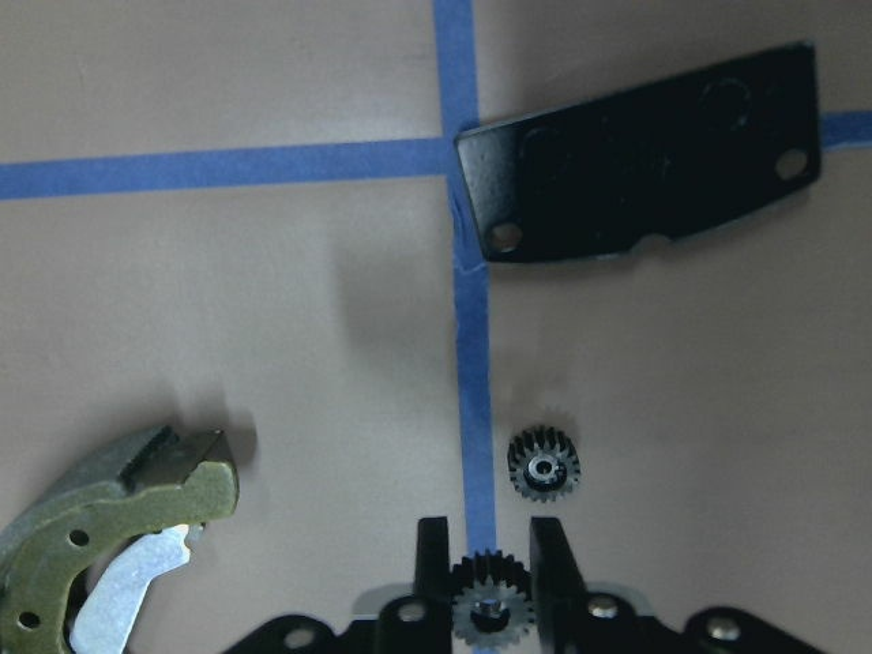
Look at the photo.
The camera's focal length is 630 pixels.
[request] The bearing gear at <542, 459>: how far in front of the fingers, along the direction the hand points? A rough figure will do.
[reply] 3 cm
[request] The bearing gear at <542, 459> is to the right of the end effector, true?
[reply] yes
